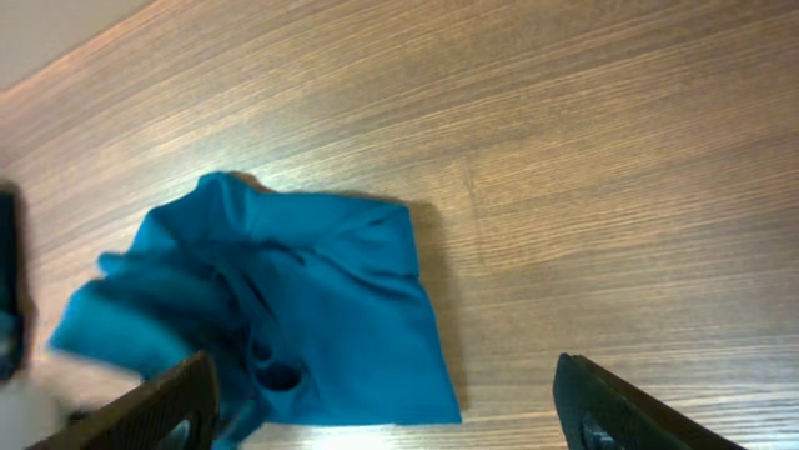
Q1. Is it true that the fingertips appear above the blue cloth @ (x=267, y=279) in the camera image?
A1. no

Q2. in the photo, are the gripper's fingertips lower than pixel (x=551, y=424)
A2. no

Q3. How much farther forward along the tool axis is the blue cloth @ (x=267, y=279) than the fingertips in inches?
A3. 9.5

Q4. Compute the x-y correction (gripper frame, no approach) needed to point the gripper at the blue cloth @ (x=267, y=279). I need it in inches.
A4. left by 4.6, then down by 5.0

